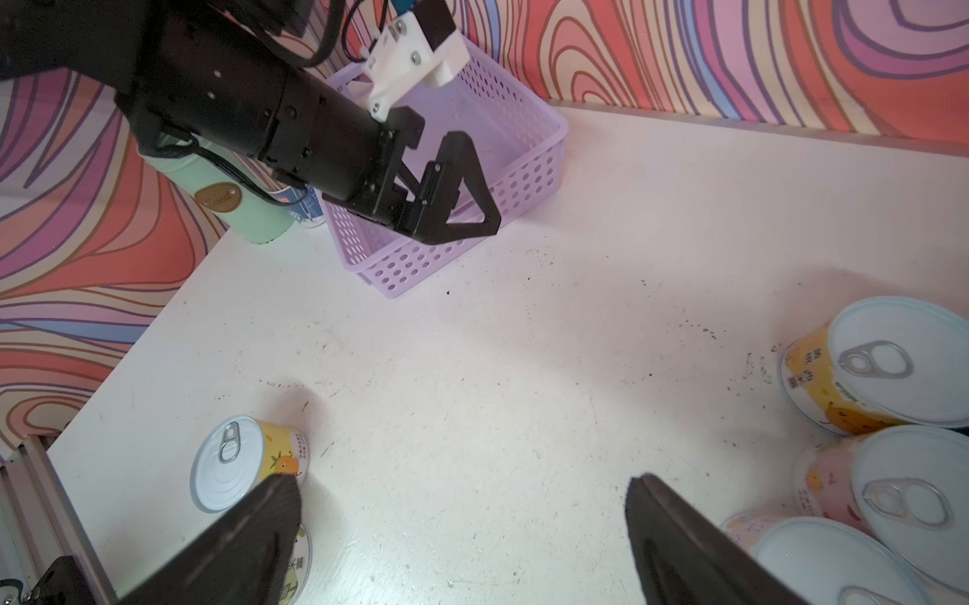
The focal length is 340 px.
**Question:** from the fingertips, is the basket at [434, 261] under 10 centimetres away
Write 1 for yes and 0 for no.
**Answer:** 0

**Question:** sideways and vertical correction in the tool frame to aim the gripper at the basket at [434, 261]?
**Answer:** left: 4.1 centimetres, down: 4.7 centimetres

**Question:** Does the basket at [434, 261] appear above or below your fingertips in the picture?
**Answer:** above

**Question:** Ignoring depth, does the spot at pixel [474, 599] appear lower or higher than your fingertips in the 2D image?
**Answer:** lower

